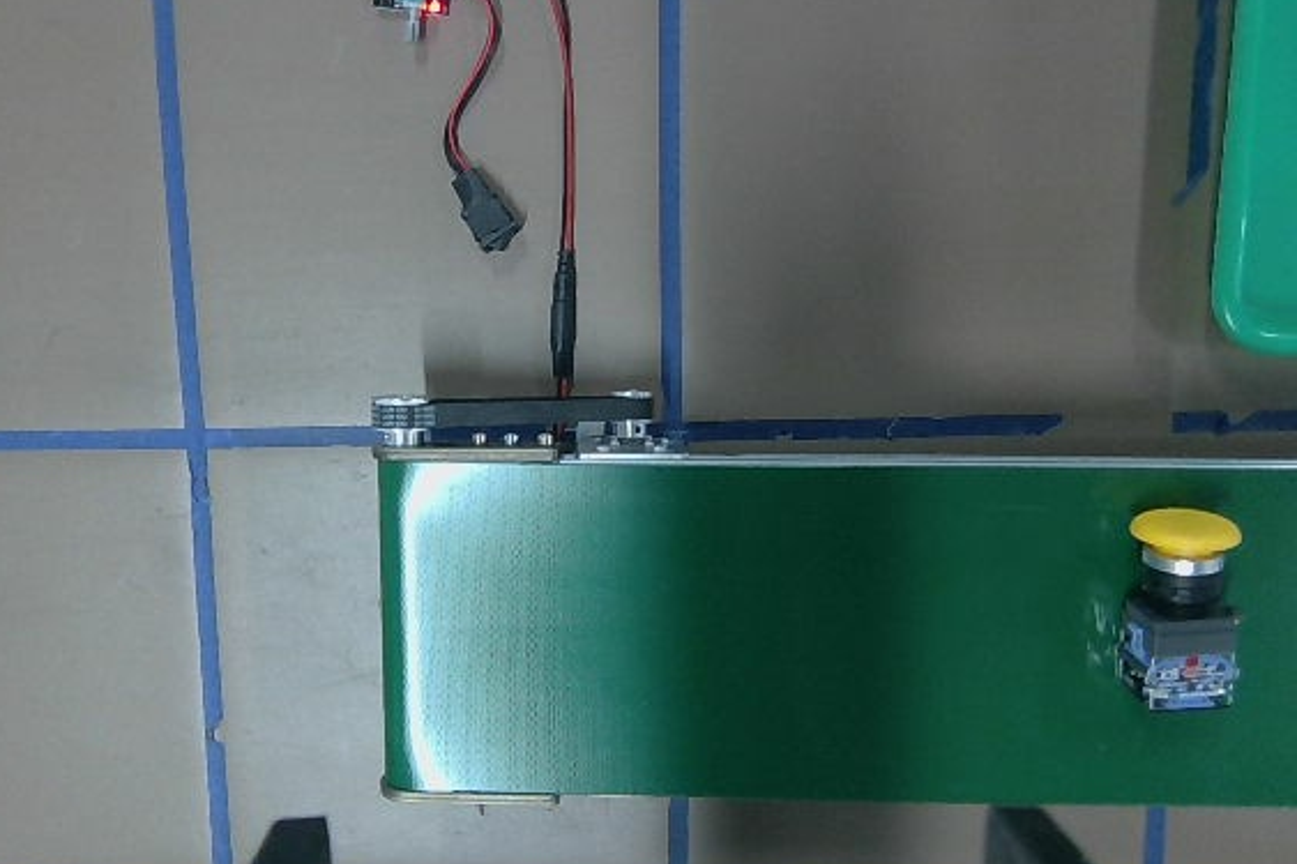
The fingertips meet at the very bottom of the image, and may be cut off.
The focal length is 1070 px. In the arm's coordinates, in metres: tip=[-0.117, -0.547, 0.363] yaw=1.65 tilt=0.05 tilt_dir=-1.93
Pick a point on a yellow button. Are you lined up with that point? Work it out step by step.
Yellow button: at (1182, 533)
Spot straight below the gripper: (630, 519)
Offset right in the image ≈ 0.224 m
Offset up in the image ≈ -0.008 m
Image right, in the arm's axes = (cos(yaw), sin(yaw)) = (cos(1.65), sin(1.65)) = (-0.079, 0.997)
Image up, in the arm's axes = (-sin(yaw), cos(yaw)) = (-0.997, -0.079)
Move = offset right × image right + offset up × image up = 0.224 × (-0.079, 0.997) + (-0.008) × (-0.997, -0.079) = (-0.010, 0.224) m
Target = tip + move = (-0.117, -0.547) + (-0.010, 0.224) = (-0.127, -0.323) m
Distance to move = √((-0.010)² + 0.224²) = 0.224 m
Lined up (within 0.02 m)? 0.224 ≥ 0.02, so no
